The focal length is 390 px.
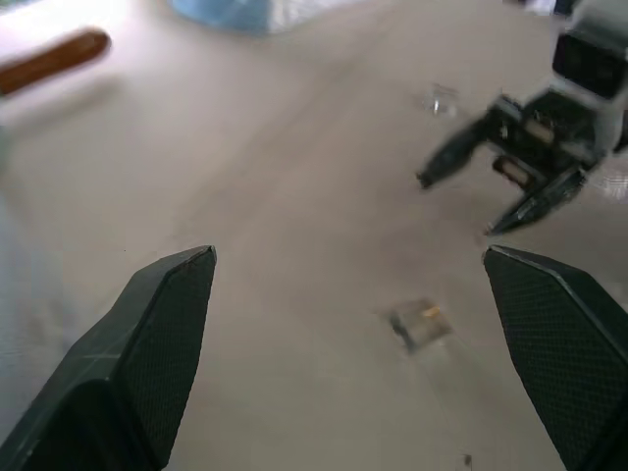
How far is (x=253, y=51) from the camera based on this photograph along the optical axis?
43.8cm

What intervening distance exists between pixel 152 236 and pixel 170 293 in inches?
8.54

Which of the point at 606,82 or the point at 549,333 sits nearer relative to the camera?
the point at 549,333

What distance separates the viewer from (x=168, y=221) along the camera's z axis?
0.280 metres

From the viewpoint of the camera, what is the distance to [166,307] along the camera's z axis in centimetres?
6.9

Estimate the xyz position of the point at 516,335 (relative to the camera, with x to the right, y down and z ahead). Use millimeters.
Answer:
(47, 23, 87)

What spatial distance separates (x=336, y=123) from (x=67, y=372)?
0.352 m

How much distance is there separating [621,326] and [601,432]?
1.7cm

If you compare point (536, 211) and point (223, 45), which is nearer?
point (536, 211)

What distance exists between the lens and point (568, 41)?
0.237 m

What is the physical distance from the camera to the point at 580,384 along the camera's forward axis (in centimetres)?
6.5

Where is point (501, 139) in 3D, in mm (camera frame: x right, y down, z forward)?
(143, -72, 287)

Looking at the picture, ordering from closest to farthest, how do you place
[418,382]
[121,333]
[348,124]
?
[121,333]
[418,382]
[348,124]

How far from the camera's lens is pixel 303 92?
402 millimetres

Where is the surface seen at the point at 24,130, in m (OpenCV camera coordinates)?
(-0.237, -0.086, 0.313)

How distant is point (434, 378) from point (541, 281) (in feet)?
0.551

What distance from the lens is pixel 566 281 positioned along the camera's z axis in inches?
2.84

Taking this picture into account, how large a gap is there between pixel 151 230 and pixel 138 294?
222 mm

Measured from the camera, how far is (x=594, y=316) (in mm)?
64

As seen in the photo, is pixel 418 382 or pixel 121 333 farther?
pixel 418 382

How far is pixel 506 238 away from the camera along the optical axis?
30.0cm

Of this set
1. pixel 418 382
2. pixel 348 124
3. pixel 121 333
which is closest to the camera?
pixel 121 333

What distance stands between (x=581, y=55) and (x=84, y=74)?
16.27 inches
